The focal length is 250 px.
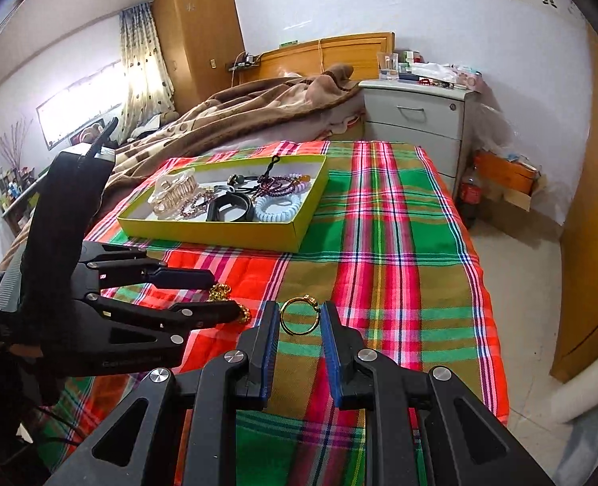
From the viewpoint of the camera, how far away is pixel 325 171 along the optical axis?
11.51 inches

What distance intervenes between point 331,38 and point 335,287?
1.518m

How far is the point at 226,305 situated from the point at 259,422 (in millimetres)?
86

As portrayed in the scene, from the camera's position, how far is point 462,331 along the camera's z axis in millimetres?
134

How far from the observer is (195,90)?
65.83 inches

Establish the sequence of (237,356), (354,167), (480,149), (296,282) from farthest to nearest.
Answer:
(480,149) → (354,167) → (296,282) → (237,356)

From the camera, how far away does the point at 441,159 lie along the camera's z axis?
2.388 ft

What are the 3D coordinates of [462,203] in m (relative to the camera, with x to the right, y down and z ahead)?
(0.672, -0.167, 0.841)

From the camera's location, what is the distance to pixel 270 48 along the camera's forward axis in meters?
1.512

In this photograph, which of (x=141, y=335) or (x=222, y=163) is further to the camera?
(x=222, y=163)

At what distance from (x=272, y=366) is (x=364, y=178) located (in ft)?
0.895

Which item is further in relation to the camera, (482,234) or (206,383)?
(482,234)

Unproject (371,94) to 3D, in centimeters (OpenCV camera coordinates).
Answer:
(27.1, -55.2, 76.7)

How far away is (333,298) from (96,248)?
0.627 ft

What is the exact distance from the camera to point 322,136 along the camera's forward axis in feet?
2.693

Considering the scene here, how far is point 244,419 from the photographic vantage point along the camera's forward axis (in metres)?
0.115

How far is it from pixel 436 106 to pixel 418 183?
23.51 inches

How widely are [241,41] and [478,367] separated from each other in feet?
8.312

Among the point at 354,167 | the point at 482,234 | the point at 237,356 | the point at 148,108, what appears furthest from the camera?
the point at 148,108

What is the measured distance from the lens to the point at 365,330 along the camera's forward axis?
0.154 meters

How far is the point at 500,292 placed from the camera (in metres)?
0.641

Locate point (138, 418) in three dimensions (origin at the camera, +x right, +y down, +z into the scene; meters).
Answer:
(-0.049, 0.053, 0.048)

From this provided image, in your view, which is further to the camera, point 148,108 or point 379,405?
point 148,108
